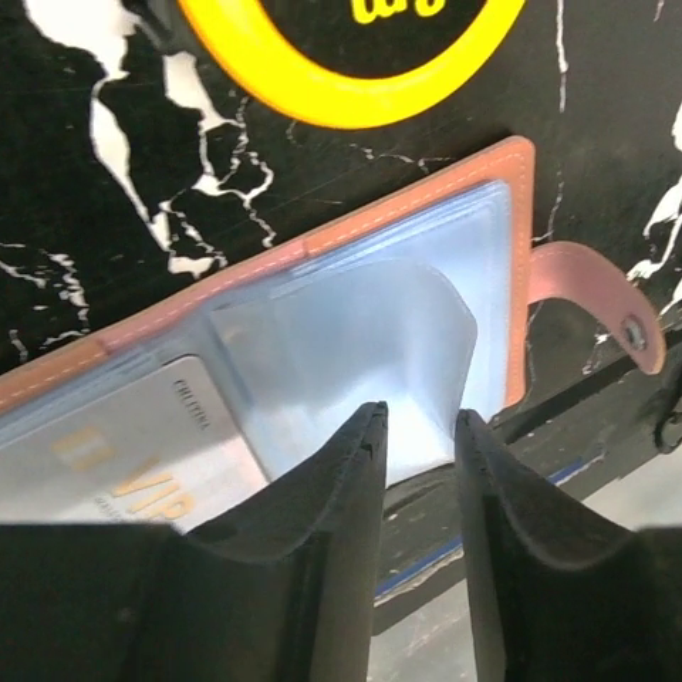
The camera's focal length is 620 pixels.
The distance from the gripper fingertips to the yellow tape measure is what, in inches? It's 3.4 in.
